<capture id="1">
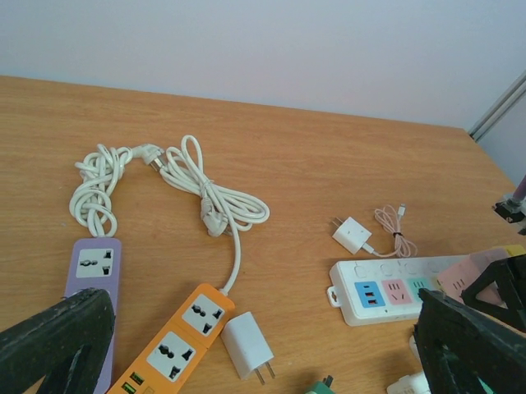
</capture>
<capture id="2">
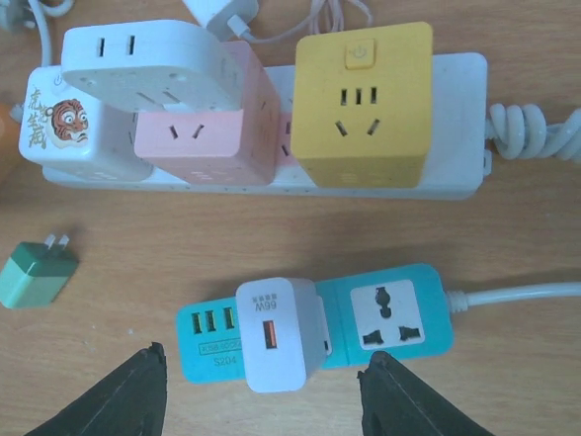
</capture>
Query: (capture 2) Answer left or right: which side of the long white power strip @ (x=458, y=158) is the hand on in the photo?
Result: left
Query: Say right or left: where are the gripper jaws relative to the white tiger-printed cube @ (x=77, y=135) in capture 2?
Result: right
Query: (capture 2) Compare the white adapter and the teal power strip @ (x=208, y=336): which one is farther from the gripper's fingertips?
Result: the teal power strip
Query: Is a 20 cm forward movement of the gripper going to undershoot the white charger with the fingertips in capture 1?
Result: no
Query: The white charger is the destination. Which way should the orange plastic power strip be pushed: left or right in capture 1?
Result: right
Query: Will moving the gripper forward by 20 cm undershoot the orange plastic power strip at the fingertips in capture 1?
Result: no
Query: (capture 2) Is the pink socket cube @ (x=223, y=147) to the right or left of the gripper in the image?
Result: left
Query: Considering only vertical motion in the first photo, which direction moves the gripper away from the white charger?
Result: up
